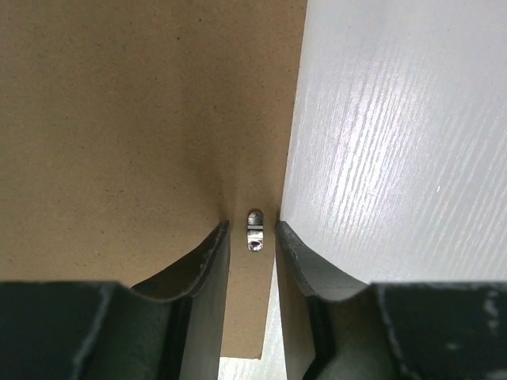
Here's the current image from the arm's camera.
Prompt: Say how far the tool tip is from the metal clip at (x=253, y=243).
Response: About 12 mm straight-line.

